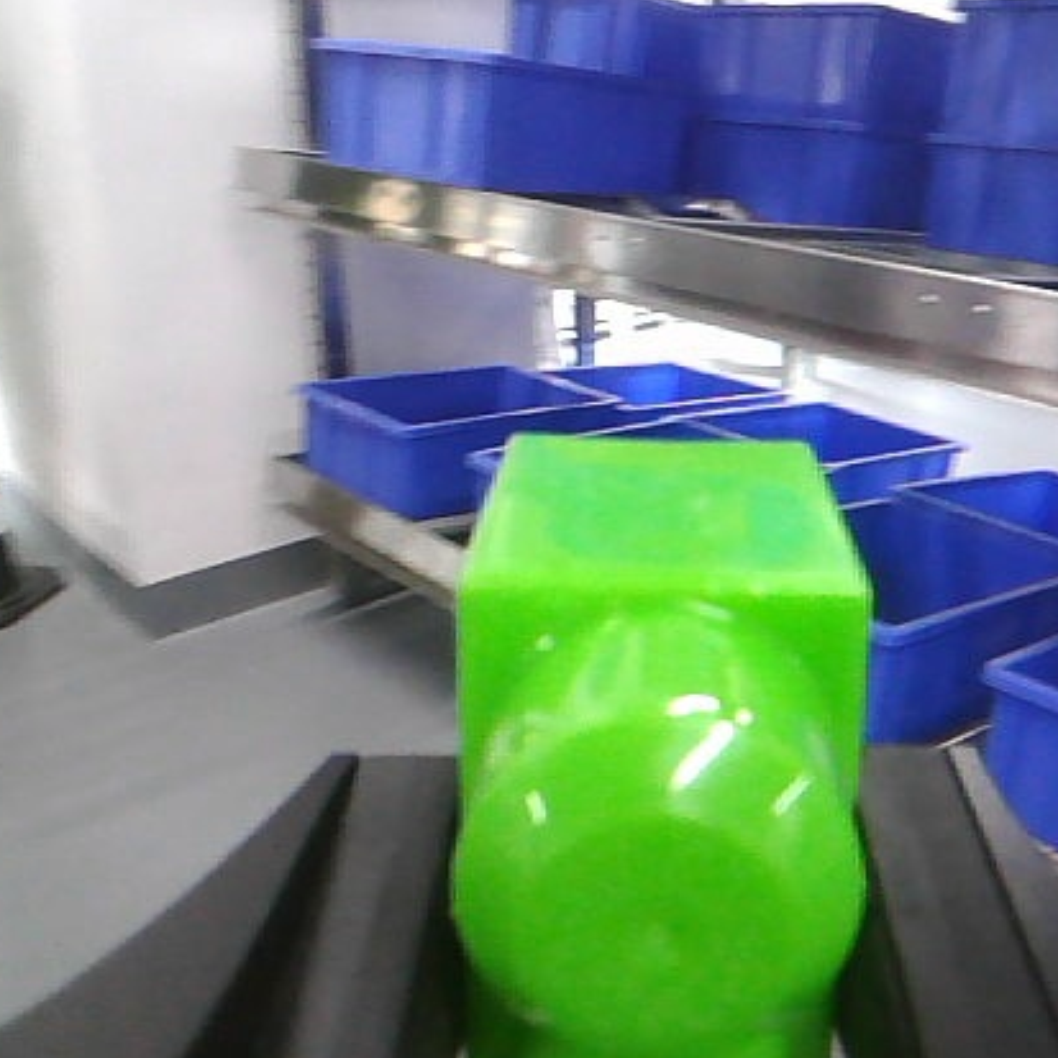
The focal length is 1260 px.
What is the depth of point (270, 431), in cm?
229.2
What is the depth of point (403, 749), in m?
2.00
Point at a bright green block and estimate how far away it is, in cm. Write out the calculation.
Position in the image: (667, 595)
Opposite edges: (463, 789), (853, 796)
Size in the image = √((853 - 463)² + (796 - 789)²) = 390 px
True size ≈ 2.8 cm
Depth = focal length · true size / size in the image = 1260 · 2.8 / 390 = 9.0 cm
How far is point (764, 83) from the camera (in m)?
1.92
